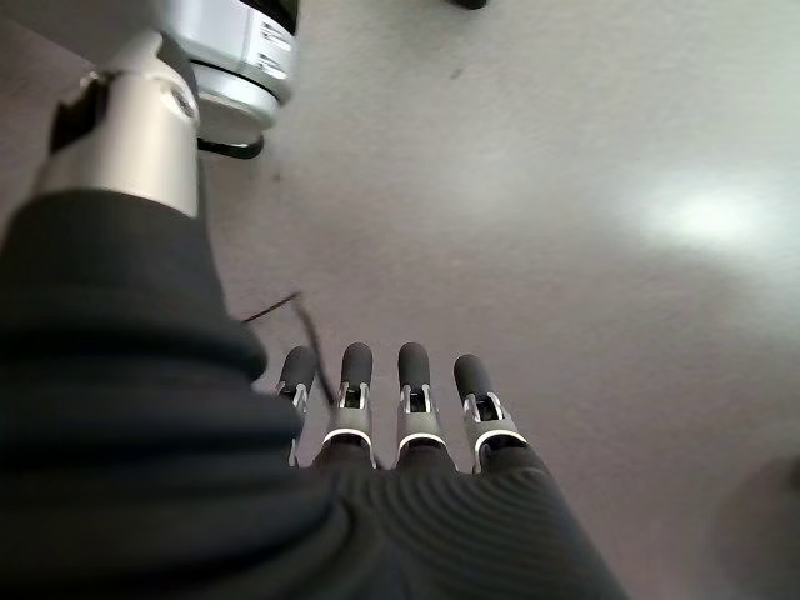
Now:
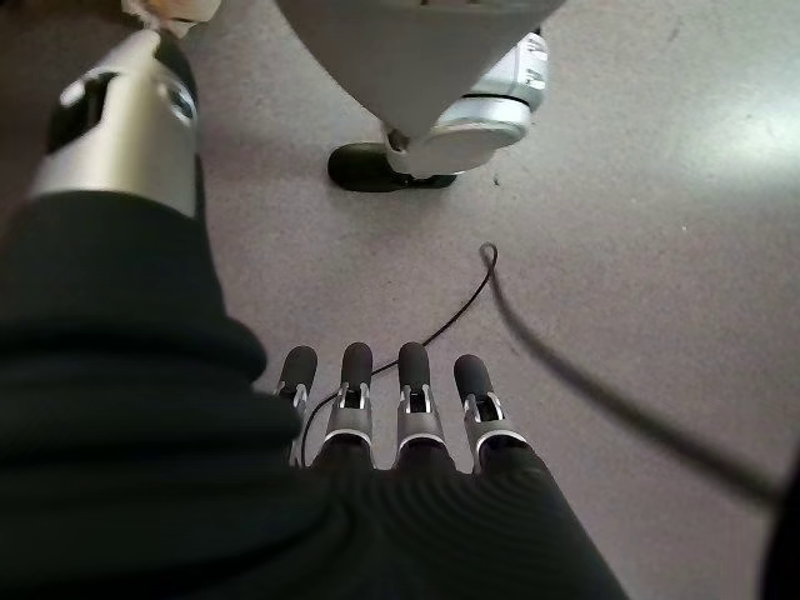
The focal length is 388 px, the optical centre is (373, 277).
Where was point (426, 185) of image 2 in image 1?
hidden
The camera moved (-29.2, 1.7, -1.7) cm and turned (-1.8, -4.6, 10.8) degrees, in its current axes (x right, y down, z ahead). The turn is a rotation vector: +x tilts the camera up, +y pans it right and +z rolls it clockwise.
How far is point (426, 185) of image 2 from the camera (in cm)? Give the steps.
In image 1: hidden, so can't triangulate
Depth by eye ≈ 54.0 cm
